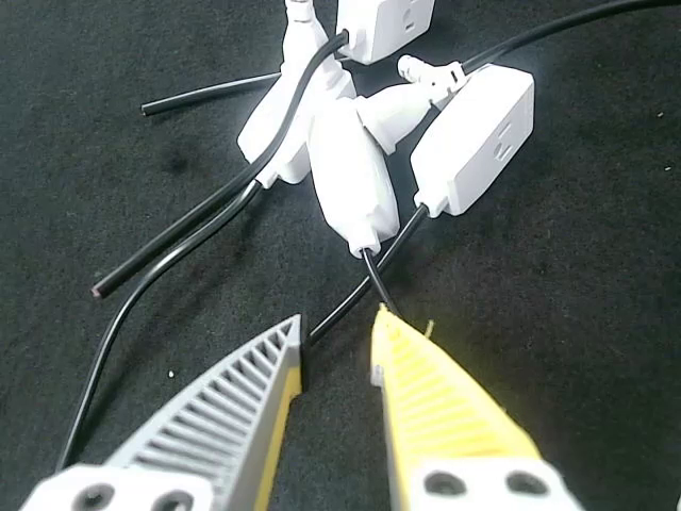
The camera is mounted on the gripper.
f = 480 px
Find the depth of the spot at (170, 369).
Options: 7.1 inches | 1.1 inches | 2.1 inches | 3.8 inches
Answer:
7.1 inches
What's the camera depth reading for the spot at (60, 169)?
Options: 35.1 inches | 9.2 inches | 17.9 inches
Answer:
9.2 inches
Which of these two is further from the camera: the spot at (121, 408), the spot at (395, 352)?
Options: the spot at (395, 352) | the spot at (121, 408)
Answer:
the spot at (121, 408)
